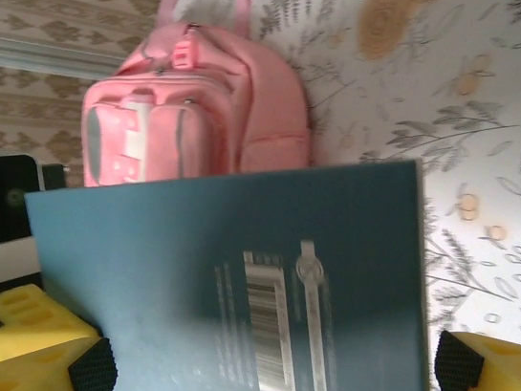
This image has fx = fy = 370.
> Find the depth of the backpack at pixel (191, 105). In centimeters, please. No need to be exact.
34
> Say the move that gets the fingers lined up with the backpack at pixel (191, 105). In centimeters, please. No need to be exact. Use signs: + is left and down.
[+7, -1]
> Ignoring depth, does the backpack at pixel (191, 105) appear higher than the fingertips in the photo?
yes
